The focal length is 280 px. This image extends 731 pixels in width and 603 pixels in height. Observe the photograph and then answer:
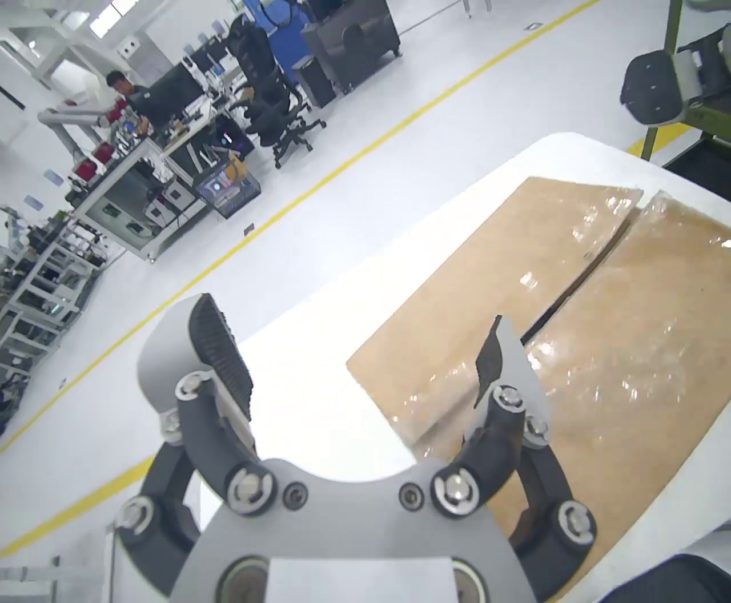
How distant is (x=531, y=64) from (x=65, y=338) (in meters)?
5.84

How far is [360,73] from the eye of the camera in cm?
303.7

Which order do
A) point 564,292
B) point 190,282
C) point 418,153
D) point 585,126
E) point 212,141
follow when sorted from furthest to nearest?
point 212,141, point 190,282, point 418,153, point 585,126, point 564,292

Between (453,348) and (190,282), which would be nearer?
(453,348)

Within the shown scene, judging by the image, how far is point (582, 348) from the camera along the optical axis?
20.6 centimetres

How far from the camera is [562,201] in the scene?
27.7 cm

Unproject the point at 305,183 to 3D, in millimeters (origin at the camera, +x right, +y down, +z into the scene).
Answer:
(-431, -1062, 2360)

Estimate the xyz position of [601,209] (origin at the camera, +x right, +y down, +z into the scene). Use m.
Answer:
(0.240, -0.093, 0.252)

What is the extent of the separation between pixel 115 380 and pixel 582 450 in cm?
297.6

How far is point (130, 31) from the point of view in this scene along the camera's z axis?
3.93 m

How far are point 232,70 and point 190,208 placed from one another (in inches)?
120.56

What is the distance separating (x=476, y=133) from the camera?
1.67 m

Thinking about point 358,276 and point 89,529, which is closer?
point 358,276

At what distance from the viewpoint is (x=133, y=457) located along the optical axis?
1567mm

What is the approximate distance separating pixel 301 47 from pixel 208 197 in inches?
102.46

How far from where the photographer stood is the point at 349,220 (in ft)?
5.87

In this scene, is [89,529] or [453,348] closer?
[453,348]

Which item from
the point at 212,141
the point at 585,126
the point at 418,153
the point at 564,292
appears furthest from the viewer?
the point at 212,141

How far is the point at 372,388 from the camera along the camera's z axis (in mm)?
272

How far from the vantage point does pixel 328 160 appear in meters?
2.40

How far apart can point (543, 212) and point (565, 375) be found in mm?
177

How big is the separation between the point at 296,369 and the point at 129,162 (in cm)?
333.0

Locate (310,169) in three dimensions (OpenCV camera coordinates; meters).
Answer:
(-0.404, -1.236, 2.463)
